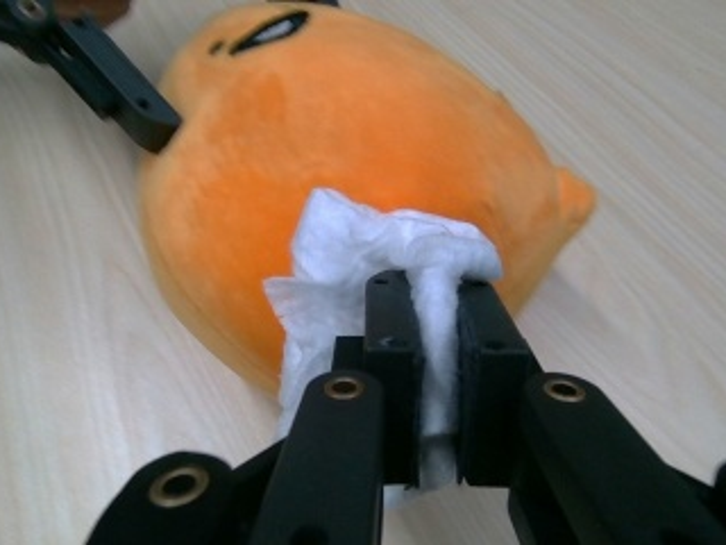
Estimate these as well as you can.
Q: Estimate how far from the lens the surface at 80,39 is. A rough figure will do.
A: The surface at 80,39 sits about 18 cm away.
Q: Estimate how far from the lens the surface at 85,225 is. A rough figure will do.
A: The surface at 85,225 sits about 22 cm away.
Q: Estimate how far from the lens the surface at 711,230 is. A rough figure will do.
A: The surface at 711,230 sits about 23 cm away.
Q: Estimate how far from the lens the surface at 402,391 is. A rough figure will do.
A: The surface at 402,391 sits about 7 cm away.
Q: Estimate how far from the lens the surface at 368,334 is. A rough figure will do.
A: The surface at 368,334 sits about 8 cm away.
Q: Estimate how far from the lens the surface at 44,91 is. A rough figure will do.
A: The surface at 44,91 sits about 27 cm away.
